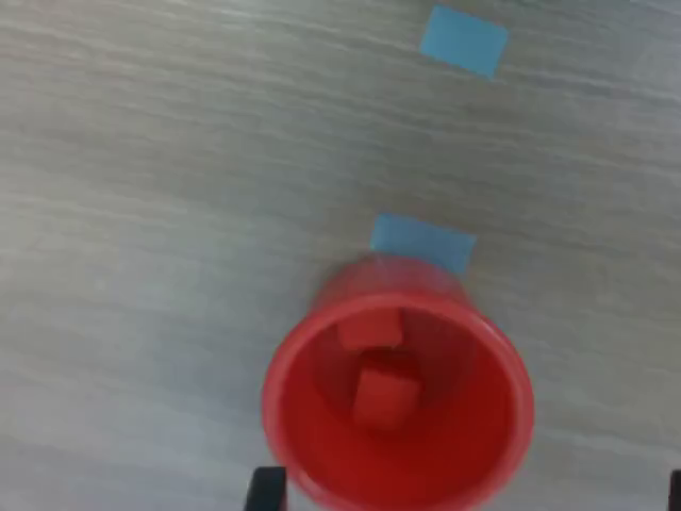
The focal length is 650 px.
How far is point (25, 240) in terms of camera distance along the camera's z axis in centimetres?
29.1

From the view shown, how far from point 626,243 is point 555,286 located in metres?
0.03

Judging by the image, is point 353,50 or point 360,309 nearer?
point 360,309

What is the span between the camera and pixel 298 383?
0.26 metres

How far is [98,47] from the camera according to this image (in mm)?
264

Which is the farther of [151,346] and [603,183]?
[151,346]

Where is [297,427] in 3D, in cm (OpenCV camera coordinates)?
(-1.6, 6.4, 24.7)

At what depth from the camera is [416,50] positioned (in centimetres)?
25.8

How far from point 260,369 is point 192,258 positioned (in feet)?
0.20

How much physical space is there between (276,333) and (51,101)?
13.7 centimetres

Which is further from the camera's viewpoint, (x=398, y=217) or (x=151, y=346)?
(x=151, y=346)

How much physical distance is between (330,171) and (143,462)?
174 mm

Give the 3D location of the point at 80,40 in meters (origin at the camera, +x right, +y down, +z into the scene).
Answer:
(-0.104, -0.087, 0.263)

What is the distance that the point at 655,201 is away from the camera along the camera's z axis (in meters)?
0.27

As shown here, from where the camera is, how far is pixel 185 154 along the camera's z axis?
0.28 meters

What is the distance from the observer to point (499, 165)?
0.889 ft

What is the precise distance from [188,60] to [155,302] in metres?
0.11

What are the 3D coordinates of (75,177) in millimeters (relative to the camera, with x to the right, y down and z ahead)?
(-113, -34, 281)

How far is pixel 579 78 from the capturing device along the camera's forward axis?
25.9 cm

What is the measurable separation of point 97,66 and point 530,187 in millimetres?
185

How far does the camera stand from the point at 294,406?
9.86 inches

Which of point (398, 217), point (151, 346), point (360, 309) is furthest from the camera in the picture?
point (151, 346)

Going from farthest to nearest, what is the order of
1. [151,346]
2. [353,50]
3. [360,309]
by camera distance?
[151,346], [353,50], [360,309]
